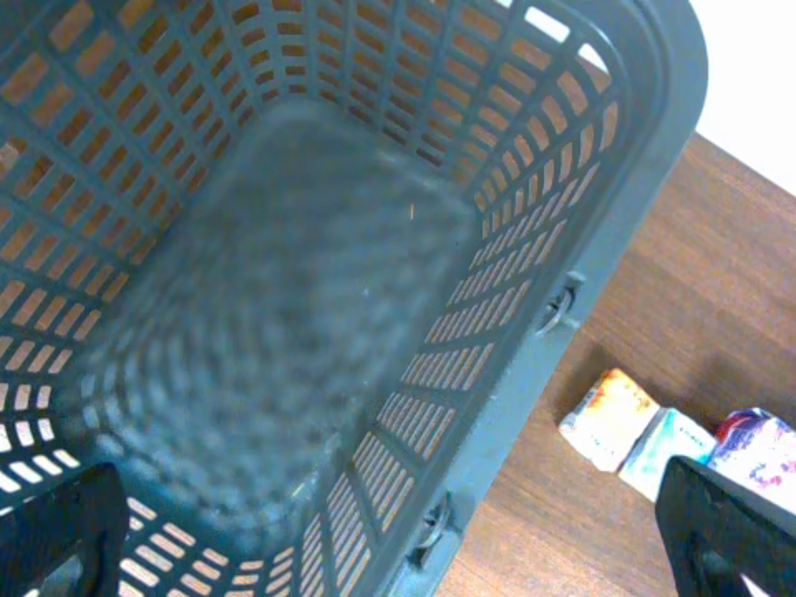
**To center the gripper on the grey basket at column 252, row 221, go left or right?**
left

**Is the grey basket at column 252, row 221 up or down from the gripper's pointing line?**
down

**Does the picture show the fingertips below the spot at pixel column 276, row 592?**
no

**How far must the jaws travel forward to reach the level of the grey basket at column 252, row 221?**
38.2 centimetres

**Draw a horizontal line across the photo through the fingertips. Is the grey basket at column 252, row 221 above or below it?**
above

